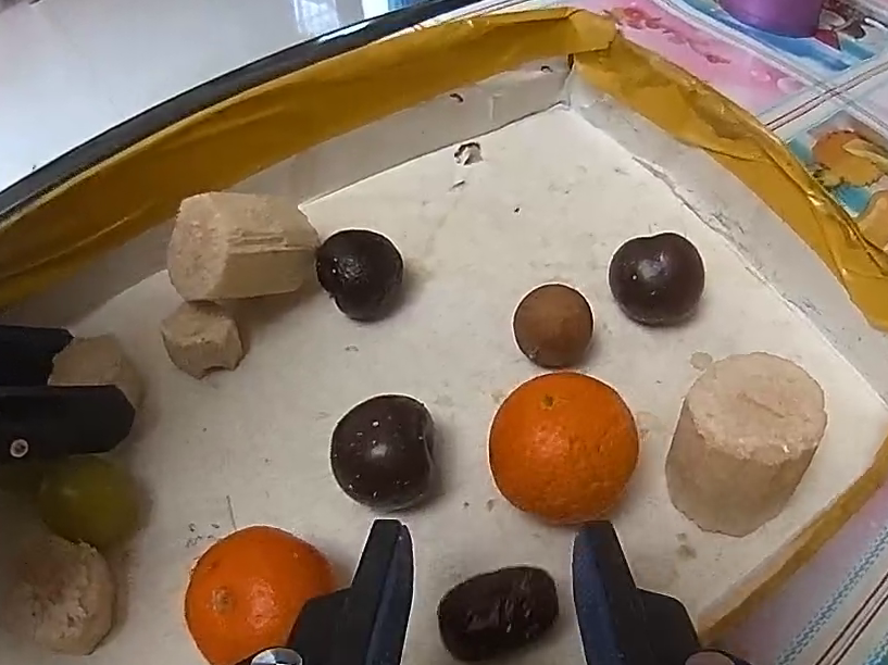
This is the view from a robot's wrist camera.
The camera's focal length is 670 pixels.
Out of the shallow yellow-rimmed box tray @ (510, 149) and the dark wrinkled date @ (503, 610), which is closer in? The dark wrinkled date, by the look of it.
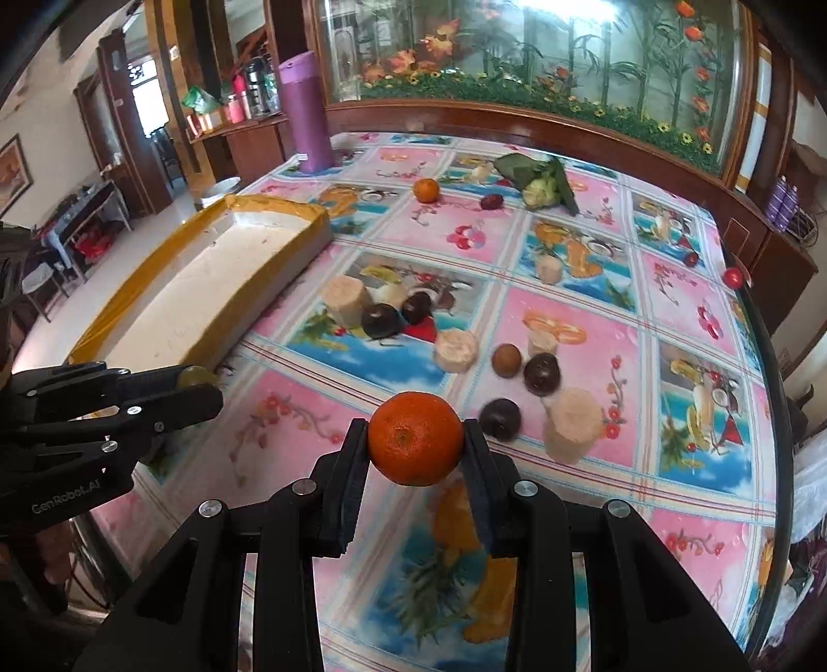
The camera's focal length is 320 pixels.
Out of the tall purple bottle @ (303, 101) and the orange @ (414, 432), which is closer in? The orange, by the look of it.
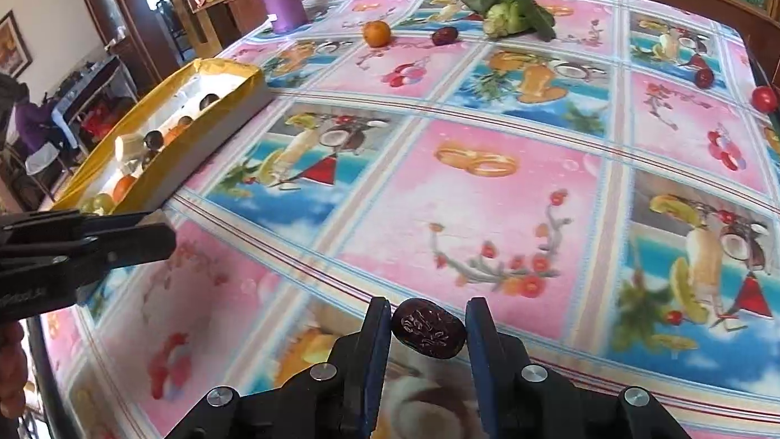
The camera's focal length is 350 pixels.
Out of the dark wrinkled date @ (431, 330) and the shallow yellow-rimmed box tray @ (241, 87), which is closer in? The dark wrinkled date, by the look of it.
